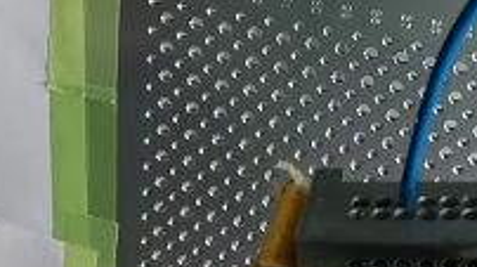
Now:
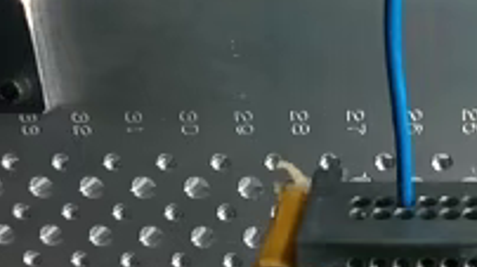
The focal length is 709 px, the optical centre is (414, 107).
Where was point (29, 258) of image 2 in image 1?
[206, 68]
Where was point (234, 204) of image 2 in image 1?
[330, 56]
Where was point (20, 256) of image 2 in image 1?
[201, 66]
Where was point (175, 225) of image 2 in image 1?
[295, 63]
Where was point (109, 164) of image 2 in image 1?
[267, 22]
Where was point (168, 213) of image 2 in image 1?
[293, 55]
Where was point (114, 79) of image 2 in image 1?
out of view
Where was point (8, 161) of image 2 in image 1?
[210, 11]
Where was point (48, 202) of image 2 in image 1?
[227, 37]
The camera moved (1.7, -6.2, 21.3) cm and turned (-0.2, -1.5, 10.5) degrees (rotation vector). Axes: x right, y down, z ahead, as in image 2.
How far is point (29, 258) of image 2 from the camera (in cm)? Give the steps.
In image 1: (206, 68)
Lens distortion: small
With the camera's turn undone = (206, 68) rotated by (0.2, 1.5, -10.5) degrees = (222, 102)
Parallax in x = 222 - 29 = 193 px
Pixels from centre = 222 - 414 = -192 px
Depth = (focal length * move right - pixels from centre * move ahead) / parallax = (709 * 1.7 - (-192) * 21.3) / 193 = (1205.3 - (-4089.6)) / 193 = 5294.9 / 193 = 27.4 cm
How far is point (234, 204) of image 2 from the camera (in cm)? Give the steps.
In image 1: (330, 56)
Lens distortion: small
With the camera's turn undone = (330, 56) rotated by (0.2, 1.5, -10.5) degrees = (341, 68)
Parallax in y = 68 - 204 = -136 px
Pixels from centre = 68 - 107 = -39 px
Depth = (focal length * move down - pixels from centre * move ahead) / parallax = (709 * (-6.2) - (-39) * 21.3) / (-136) = (-4395.8 - (-830.7)) / (-136) = -3565.1 / (-136) = 26.2 cm
